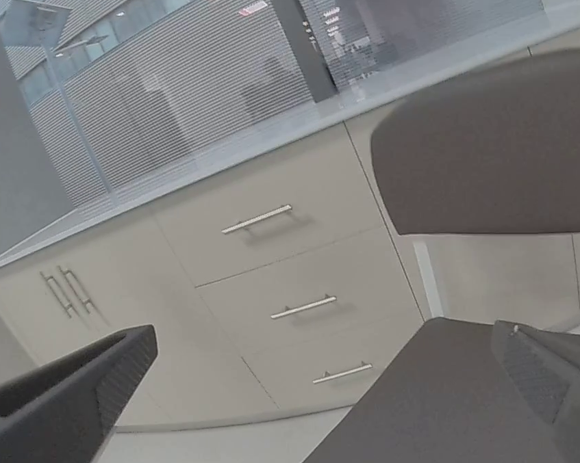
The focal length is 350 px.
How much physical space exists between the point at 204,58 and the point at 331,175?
75.3cm

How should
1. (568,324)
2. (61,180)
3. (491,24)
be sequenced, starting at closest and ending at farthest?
(568,324) → (491,24) → (61,180)

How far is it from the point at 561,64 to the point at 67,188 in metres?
1.701

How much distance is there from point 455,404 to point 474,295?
0.379 m

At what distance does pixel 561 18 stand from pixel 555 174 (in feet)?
1.862

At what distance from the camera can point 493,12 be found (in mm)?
875

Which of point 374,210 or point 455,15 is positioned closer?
point 374,210

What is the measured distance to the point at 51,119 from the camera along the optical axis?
4.238 ft

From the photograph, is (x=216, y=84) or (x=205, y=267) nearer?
(x=205, y=267)

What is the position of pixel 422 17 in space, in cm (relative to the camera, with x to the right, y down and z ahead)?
(41.1, -65.2, 92.2)

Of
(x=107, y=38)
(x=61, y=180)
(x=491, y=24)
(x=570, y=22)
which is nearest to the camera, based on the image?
(x=570, y=22)

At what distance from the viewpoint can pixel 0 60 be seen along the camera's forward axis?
115.0cm

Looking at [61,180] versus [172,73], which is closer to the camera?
[172,73]

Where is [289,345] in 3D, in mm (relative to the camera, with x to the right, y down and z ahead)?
(-3, 274, 858)

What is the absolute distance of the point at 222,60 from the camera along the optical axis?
109.3cm

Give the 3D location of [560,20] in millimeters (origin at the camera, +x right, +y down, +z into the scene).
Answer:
(576, -421, 535)

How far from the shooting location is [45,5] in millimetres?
1074

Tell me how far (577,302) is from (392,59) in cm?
86.8

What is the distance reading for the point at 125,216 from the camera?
0.760m

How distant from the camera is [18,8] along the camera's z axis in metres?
1.091

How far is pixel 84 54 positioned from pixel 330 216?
116.8cm

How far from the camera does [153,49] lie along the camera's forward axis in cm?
110.6

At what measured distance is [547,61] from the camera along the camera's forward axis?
27.7cm
